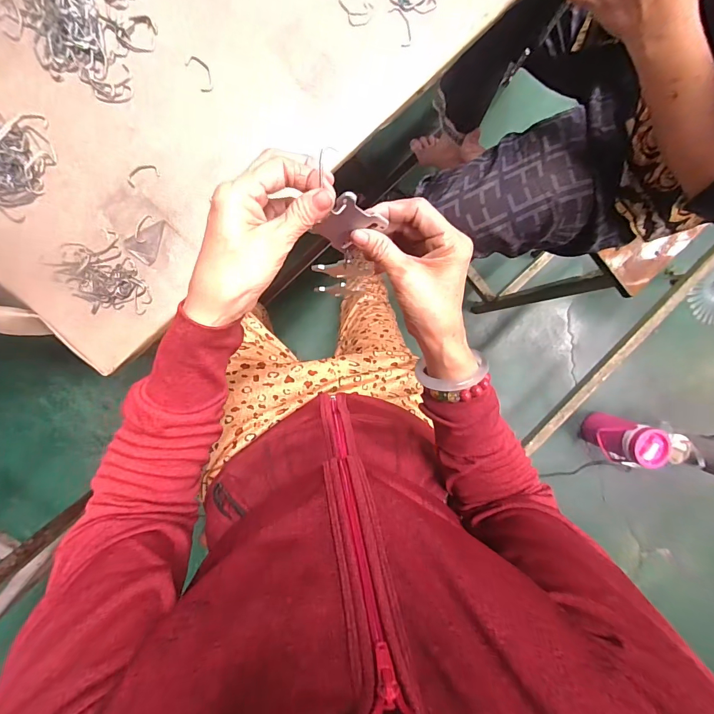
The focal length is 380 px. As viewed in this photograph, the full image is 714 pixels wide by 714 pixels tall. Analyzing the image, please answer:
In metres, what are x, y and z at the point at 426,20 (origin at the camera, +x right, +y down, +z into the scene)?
(0.077, -0.375, 0.422)

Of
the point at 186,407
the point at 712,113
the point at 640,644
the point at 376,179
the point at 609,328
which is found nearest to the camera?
the point at 640,644

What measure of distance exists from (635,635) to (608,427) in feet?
4.09

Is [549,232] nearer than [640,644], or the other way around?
[640,644]

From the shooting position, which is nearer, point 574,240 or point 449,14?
point 449,14

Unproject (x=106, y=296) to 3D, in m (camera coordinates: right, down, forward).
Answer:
(-0.267, -0.065, 0.405)

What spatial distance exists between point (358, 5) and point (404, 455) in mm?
492

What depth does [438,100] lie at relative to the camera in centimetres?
91.0

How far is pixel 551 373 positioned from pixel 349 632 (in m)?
1.30

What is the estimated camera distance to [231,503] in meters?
0.40

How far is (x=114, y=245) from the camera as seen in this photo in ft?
1.31

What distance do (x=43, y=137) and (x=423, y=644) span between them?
1.799 ft

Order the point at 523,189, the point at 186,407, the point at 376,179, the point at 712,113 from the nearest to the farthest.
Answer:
the point at 186,407
the point at 712,113
the point at 523,189
the point at 376,179

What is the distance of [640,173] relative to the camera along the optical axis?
19.41 inches

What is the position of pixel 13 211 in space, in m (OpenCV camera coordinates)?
(-0.351, -0.149, 0.386)

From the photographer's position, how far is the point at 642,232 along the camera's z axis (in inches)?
21.16

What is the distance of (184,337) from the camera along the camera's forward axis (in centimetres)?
25.6

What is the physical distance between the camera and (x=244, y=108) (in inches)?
16.04

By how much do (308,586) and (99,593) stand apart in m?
0.12

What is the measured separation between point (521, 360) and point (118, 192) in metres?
1.21

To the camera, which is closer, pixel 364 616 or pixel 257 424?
pixel 364 616

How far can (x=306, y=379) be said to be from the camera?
21.44 inches

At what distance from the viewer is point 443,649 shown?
0.634 ft
